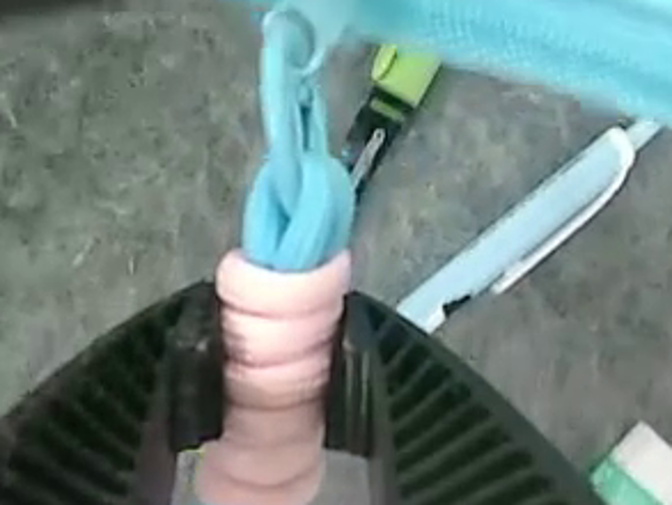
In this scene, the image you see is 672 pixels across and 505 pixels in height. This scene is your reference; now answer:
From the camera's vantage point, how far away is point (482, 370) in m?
0.268

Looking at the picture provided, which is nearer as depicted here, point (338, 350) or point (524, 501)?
point (524, 501)

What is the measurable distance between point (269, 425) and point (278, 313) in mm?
14

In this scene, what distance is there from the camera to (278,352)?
0.122 metres

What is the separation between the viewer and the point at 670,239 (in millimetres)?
267

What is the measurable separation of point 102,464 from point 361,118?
0.163m

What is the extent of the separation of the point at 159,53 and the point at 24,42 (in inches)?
1.26

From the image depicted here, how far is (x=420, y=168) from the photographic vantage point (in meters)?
0.258

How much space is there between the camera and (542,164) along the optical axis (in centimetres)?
26.0

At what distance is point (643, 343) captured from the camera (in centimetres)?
27.1

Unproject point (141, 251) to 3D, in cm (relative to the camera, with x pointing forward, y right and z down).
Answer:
(25.6, -4.8, 0.0)

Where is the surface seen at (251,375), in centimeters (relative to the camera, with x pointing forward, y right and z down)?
(12.4, -1.0, 1.4)

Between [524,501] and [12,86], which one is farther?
[12,86]

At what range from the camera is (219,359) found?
0.397ft

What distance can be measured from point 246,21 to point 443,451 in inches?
6.58

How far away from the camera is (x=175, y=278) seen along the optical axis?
258mm

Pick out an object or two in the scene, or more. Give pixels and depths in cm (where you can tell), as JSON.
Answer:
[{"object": "green marker", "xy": [391, 88], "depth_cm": 24.6}, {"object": "green-white eraser", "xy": [643, 476], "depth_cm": 25.9}, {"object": "blue zipper-pull cord", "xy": [283, 210]}, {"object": "blue-white pen", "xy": [535, 223], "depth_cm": 25.8}]
